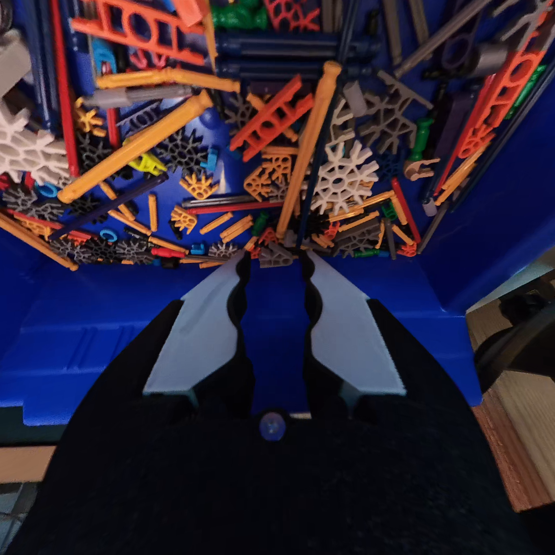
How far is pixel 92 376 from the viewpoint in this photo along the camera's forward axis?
129mm

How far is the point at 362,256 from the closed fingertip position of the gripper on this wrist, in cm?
6.4

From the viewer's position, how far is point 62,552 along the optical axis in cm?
3.6

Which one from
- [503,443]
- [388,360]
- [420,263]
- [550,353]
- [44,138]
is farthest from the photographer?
[503,443]

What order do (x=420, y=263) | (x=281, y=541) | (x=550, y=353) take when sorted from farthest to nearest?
(x=420, y=263) > (x=550, y=353) > (x=281, y=541)

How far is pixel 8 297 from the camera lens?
0.138 metres

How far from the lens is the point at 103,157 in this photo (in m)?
0.104

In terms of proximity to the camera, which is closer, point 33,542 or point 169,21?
point 33,542

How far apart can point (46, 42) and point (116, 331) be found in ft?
0.427

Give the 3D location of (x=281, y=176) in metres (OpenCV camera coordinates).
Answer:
(0.002, -0.052, 0.120)

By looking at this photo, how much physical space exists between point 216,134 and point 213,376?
0.333 feet

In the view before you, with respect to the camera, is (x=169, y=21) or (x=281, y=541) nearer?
(x=281, y=541)

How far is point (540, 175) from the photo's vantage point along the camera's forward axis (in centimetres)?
9.5

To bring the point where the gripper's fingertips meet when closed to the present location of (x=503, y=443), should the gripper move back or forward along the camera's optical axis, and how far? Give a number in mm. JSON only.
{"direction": "forward", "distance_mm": 178}

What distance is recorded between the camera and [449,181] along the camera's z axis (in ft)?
0.414

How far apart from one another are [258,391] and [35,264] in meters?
0.165

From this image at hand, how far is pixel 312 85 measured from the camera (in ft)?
0.300

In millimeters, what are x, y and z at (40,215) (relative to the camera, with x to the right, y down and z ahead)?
(-133, -35, 131)

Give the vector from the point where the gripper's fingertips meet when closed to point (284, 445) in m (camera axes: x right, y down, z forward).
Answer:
(0.001, 0.050, -0.103)

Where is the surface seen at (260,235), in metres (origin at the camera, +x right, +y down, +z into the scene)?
(-0.011, -0.027, 0.149)

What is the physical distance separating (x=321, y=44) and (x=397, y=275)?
0.447 ft

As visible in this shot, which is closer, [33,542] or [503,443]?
[33,542]

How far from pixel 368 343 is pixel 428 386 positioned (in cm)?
1.9

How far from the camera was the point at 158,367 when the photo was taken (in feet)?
0.223

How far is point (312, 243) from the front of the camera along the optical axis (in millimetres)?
158

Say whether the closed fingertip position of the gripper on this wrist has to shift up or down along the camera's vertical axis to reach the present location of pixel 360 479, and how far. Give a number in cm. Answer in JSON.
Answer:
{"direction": "down", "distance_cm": 5.3}
